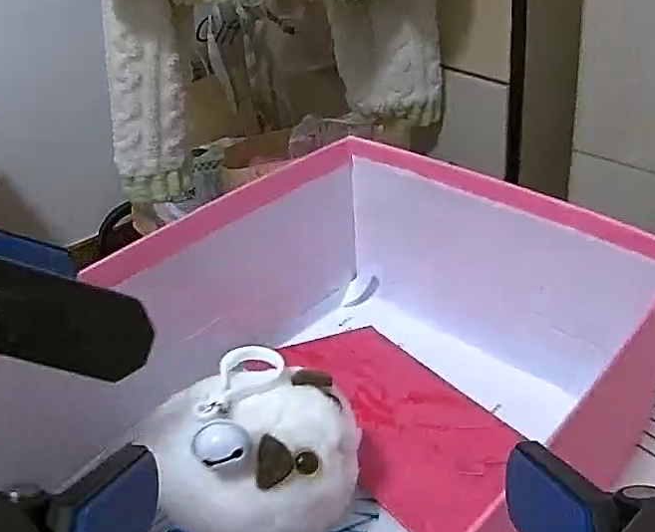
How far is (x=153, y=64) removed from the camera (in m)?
1.030

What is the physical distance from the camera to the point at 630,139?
99.5 centimetres

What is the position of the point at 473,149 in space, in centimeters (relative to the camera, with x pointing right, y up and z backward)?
(26.8, 21.5, -134.6)

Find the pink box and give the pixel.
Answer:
(579, 458)

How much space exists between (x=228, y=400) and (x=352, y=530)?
0.082m

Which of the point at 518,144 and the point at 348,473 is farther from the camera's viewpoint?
the point at 518,144

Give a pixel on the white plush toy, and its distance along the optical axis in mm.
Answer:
(260, 478), 257 mm

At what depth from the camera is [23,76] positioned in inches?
57.88

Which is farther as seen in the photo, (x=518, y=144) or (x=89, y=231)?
(x=89, y=231)

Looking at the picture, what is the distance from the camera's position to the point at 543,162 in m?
1.372

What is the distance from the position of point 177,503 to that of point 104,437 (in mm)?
108

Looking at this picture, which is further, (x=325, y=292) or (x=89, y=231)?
(x=89, y=231)

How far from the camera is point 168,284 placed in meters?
0.359

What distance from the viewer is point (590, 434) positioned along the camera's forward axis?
25.9 cm

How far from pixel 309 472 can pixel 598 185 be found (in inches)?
36.30

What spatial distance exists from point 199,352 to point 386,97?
0.980 meters

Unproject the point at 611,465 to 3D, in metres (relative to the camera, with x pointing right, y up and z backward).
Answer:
(0.130, -0.091, -0.315)

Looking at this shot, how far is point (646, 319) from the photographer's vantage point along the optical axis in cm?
26.9

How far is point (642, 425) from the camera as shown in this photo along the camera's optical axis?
1.122 feet
